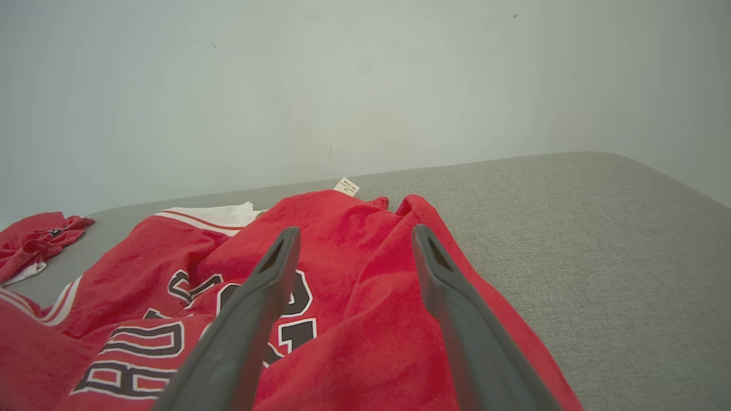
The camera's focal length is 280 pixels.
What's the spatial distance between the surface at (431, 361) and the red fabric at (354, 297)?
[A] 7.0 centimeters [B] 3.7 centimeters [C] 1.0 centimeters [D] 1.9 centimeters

A

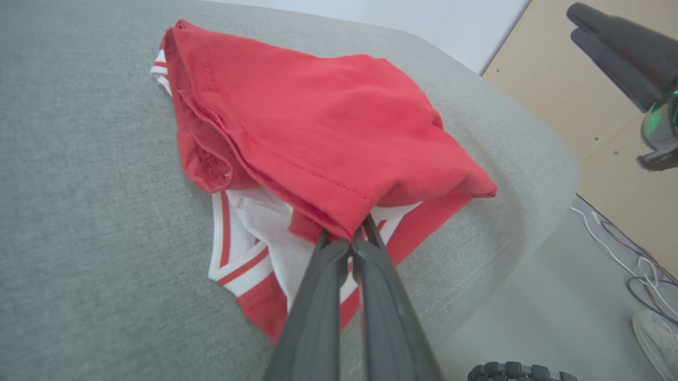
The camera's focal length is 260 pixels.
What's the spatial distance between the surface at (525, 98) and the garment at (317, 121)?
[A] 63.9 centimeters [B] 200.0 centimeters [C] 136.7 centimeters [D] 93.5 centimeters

C

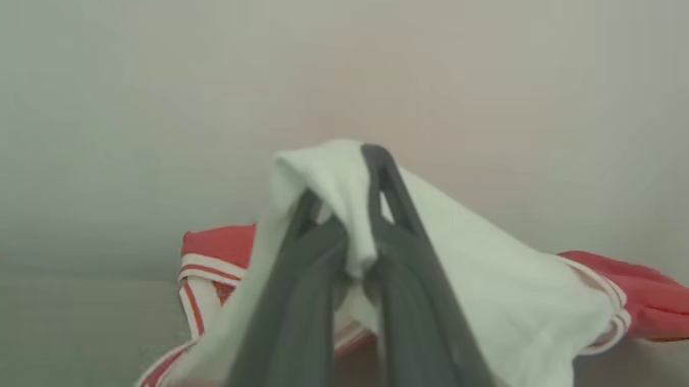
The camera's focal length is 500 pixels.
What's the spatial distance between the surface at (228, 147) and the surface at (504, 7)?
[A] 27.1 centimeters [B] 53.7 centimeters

A

